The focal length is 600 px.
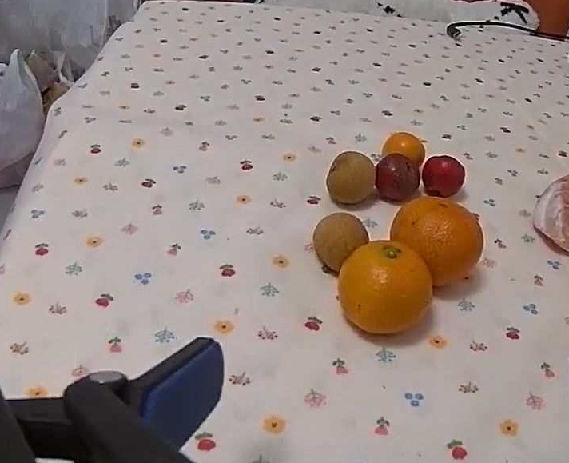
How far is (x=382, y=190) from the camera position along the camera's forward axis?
318 millimetres

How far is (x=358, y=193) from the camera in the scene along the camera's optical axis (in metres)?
0.31

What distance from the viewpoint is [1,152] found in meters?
1.39

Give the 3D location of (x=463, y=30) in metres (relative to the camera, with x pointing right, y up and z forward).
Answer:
(0.185, 0.215, 0.588)

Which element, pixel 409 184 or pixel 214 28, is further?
pixel 214 28

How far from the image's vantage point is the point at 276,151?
1.143 feet

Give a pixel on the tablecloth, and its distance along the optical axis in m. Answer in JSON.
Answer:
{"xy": [182, 182], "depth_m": 0.318}

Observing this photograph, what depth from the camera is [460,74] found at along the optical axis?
484 millimetres

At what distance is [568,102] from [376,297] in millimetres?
348

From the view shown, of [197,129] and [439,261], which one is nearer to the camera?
[439,261]

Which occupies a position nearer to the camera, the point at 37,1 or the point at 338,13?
the point at 338,13

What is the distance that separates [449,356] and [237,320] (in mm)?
89

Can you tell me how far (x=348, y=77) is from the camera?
449 mm

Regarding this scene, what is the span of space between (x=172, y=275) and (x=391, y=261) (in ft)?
0.32

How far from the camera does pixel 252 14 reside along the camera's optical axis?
1.784 feet

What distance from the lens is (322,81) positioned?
0.44 m

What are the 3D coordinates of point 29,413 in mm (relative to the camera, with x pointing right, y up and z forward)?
(-46, -32, 95)

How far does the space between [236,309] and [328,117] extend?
18.6 centimetres
